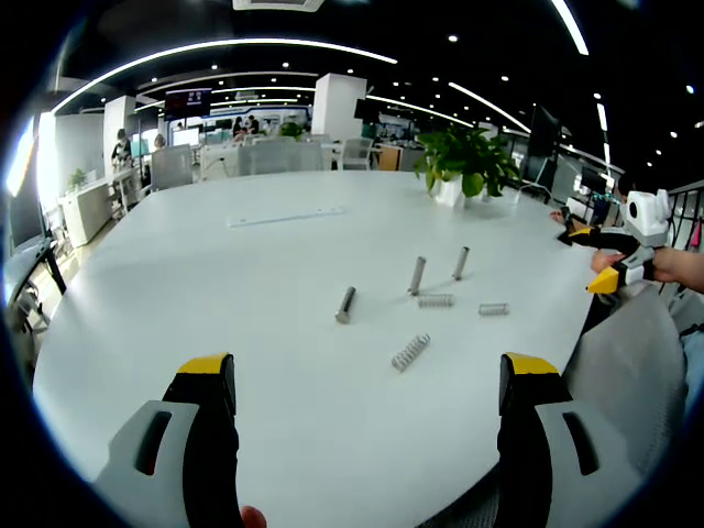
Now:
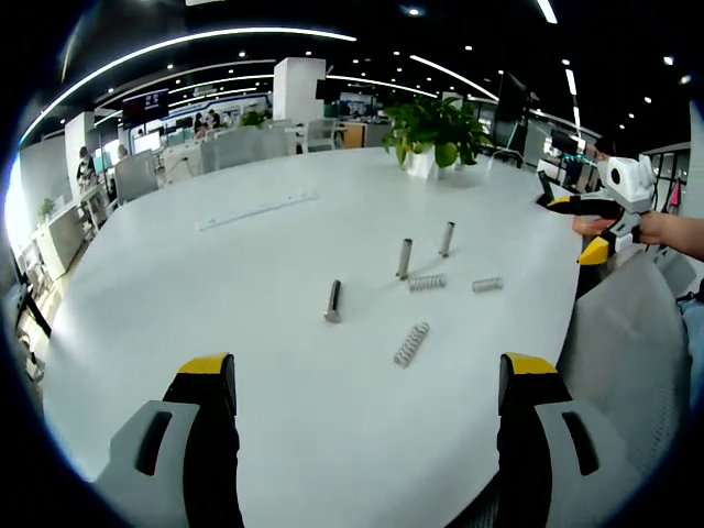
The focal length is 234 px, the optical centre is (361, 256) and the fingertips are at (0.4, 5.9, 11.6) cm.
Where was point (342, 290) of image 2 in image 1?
[355, 296]
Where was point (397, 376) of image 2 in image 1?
[396, 382]
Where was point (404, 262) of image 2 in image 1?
[416, 279]
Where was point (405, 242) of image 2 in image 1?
[419, 260]
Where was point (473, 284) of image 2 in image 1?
[480, 307]
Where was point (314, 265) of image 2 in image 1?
[332, 273]
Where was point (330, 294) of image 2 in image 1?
[343, 298]
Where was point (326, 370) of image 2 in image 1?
[329, 365]
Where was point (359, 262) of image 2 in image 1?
[374, 276]
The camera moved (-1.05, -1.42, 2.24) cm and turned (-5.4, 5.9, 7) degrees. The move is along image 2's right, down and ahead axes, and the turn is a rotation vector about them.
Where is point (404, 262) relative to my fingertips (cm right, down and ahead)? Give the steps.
Match in image 1: (416, 279)
Lens distortion: too large to triangulate
Estimated depth ≈ 29.4 cm
Right of the camera = (x - centre x) · depth / focal length = (404 - 361) · 29.4 / 234 = 5.4 cm
Down from the camera = (y - centre y) · depth / focal length = (262 - 256) · 29.4 / 234 = 0.8 cm
Offset = (right, down, depth) - fingertips = (5.4, 0.8, 29.4) - (0.4, 5.9, 11.6) = (5.0, -5.1, 17.8) cm
Is that point where the fingertips would close? no
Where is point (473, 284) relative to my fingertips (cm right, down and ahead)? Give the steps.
Match in image 1: (480, 307)
Lens distortion: too large to triangulate
Estimated depth ≈ 29.0 cm
Right of the camera ≈ 15.2 cm
Down from the camera ≈ 3.7 cm
Offset = (right, down, depth) - fingertips = (15.2, 3.7, 29.0) - (0.4, 5.9, 11.6) = (14.8, -2.2, 17.4) cm
Is that point where the fingertips would close? no
